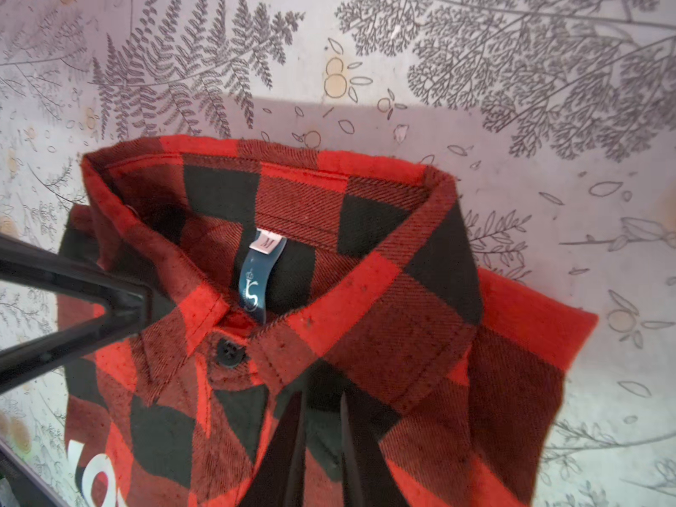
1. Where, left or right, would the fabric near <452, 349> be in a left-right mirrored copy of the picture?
left
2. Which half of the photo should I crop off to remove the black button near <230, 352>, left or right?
left
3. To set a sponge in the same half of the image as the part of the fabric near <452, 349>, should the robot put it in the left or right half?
right
